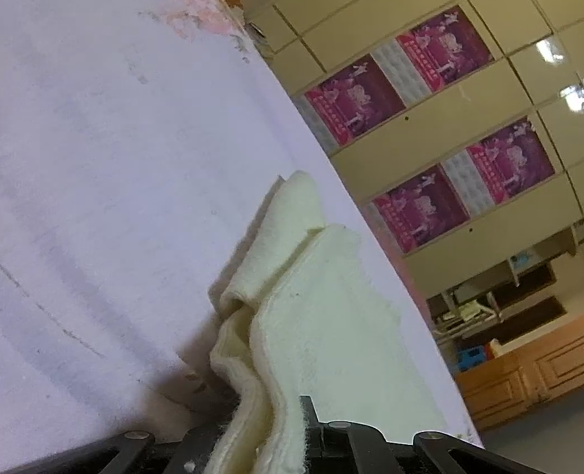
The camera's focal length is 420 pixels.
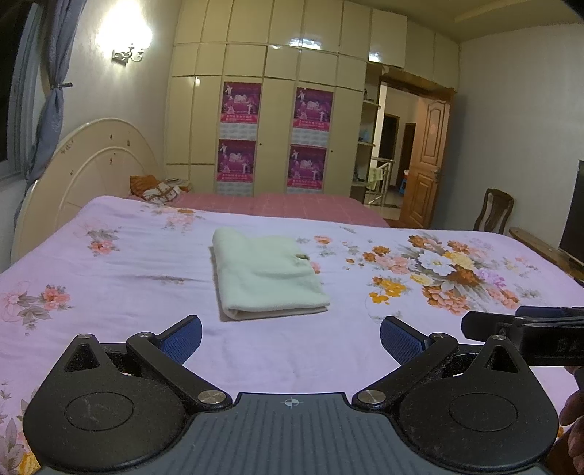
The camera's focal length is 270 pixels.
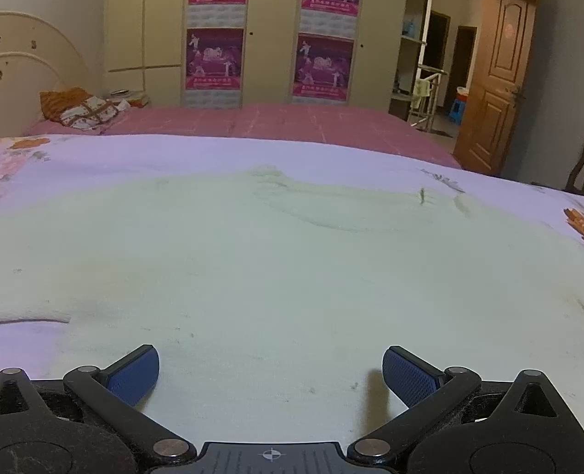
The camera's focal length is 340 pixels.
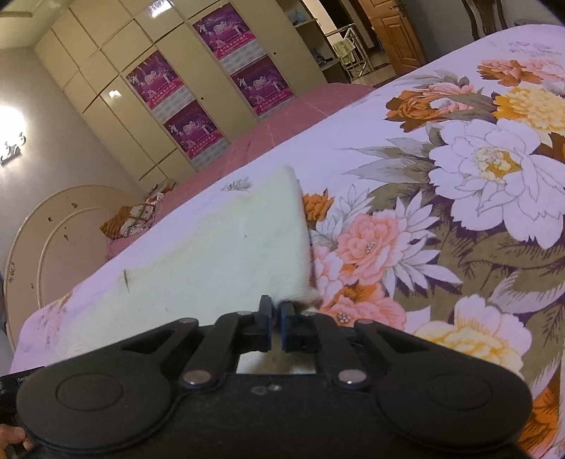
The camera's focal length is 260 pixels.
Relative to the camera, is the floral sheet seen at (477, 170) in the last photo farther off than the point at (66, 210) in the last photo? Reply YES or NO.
NO
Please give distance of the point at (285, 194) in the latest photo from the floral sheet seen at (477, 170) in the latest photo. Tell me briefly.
Estimated: 0.6 feet.
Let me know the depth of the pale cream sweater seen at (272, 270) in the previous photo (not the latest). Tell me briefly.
Maybe 0.7 feet.
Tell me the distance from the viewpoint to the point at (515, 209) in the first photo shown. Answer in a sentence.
The depth is 7.6 feet.
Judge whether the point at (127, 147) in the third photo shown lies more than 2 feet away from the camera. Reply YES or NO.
NO
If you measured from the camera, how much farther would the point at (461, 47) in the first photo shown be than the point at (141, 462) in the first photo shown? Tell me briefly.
6.6 feet, approximately.
